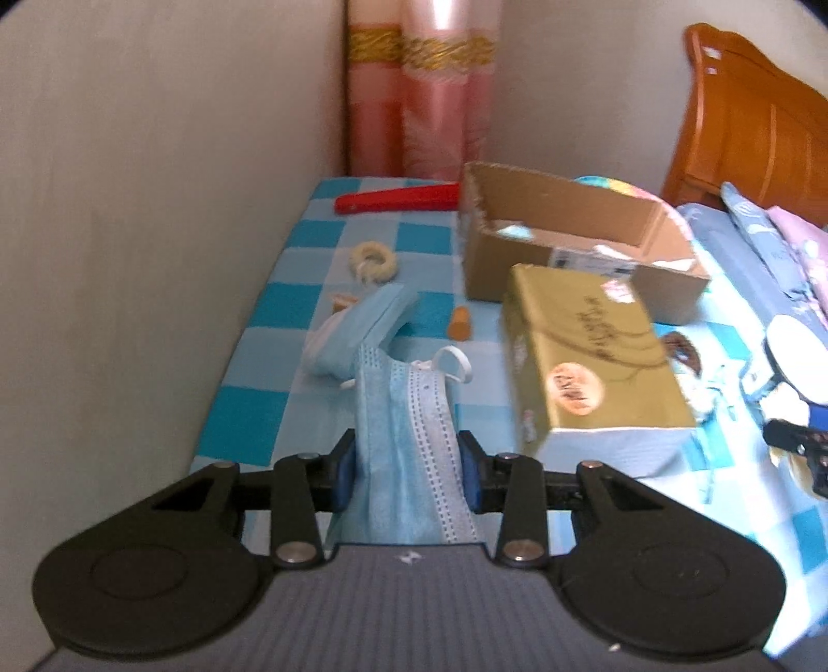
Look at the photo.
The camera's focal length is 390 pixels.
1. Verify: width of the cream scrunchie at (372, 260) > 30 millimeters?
Yes.
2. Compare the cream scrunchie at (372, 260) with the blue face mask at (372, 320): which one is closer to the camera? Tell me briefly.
I'd say the blue face mask.
